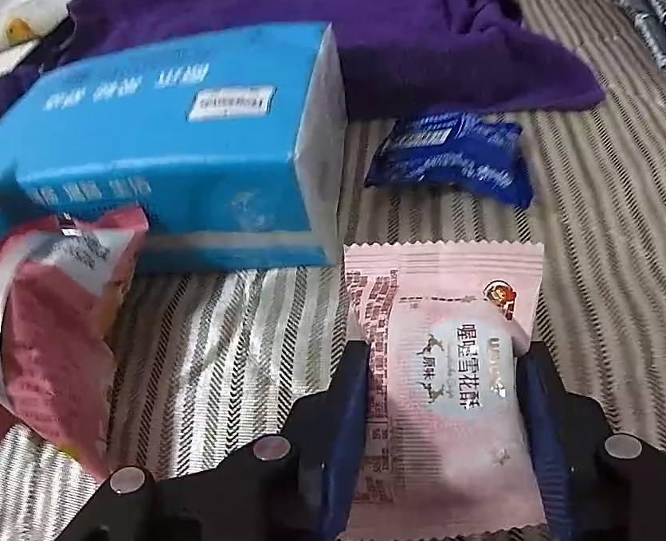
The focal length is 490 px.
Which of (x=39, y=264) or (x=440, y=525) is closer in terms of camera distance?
(x=440, y=525)

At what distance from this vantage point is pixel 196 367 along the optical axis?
157 millimetres

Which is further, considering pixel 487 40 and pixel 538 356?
pixel 487 40

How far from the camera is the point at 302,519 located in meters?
0.071

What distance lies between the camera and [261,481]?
0.075m

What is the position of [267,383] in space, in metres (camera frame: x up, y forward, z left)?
(-0.035, 0.150, 0.021)

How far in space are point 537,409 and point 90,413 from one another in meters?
0.124

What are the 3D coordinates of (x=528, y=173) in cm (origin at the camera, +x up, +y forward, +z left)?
(3.6, 16.8, -7.1)

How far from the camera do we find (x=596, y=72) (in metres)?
0.224

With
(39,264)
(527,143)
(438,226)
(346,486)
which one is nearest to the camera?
(346,486)

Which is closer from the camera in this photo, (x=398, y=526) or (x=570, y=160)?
(x=398, y=526)

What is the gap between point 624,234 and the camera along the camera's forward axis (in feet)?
0.519

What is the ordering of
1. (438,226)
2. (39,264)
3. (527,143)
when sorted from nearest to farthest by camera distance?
(39,264)
(438,226)
(527,143)

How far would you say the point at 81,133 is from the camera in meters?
0.153

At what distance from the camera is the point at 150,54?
177mm

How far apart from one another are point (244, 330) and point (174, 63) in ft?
0.329

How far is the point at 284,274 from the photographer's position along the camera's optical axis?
6.88 inches

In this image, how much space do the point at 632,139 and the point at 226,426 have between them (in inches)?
8.02

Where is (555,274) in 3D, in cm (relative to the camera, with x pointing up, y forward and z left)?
(-0.2, 15.5, -7.5)

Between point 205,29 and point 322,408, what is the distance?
314 mm

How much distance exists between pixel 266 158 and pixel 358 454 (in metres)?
0.080

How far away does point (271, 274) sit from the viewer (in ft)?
0.578

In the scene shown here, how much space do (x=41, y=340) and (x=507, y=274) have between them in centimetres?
13.2
